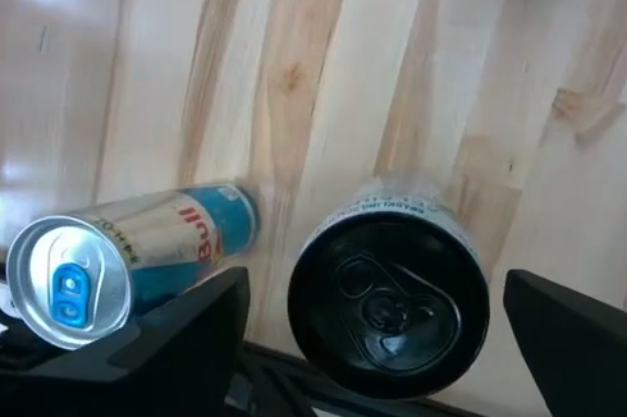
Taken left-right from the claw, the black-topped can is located 0.3 cm to the right.
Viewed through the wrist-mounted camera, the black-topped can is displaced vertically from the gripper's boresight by 0.6 cm down.
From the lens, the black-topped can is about 11.1 cm away.
